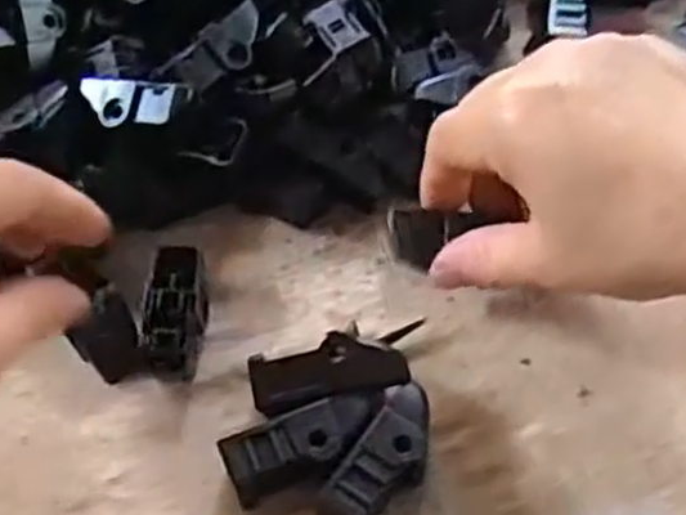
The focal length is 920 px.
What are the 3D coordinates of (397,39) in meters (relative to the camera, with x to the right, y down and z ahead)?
(0.021, -0.085, 0.358)

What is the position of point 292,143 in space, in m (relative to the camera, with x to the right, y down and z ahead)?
(-0.018, -0.040, 0.324)

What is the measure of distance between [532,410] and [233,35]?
0.17 metres

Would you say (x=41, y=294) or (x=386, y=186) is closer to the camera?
(x=41, y=294)

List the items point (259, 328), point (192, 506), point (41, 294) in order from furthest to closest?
point (259, 328) → point (192, 506) → point (41, 294)

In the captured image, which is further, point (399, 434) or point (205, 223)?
point (205, 223)

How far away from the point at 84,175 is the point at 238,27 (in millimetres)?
77

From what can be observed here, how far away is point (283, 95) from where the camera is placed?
0.33m

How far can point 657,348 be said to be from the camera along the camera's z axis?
0.30 m

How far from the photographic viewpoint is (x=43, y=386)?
1.026 ft

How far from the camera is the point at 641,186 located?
0.23 m

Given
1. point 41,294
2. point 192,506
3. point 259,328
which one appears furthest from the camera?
point 259,328

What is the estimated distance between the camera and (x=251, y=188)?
333 mm

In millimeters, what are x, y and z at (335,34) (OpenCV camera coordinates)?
(-3, -81, 336)

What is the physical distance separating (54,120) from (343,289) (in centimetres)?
11.5

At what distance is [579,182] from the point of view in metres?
0.24

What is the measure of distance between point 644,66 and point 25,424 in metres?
0.22

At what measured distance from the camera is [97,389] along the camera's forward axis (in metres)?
0.31

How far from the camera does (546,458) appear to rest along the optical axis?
0.29 m

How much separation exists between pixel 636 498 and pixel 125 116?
0.681 feet

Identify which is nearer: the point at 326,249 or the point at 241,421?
the point at 241,421

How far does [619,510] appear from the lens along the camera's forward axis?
0.28 metres

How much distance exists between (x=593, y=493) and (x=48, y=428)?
177 millimetres
